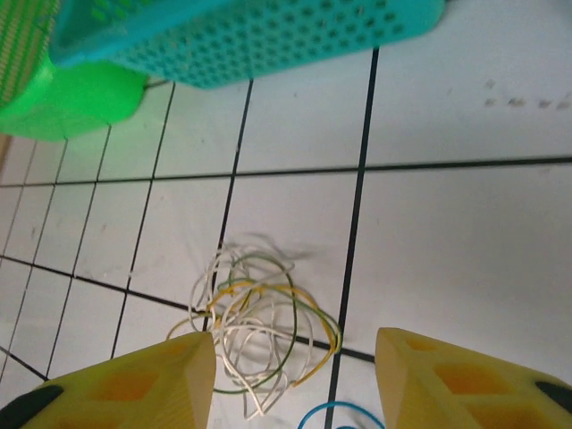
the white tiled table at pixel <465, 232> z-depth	16.5 cm.
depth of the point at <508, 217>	15.6 cm.
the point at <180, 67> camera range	24.2 cm.
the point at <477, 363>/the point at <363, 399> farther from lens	The point at <363, 399>.
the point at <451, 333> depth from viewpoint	15.8 cm.
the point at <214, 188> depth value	26.7 cm.
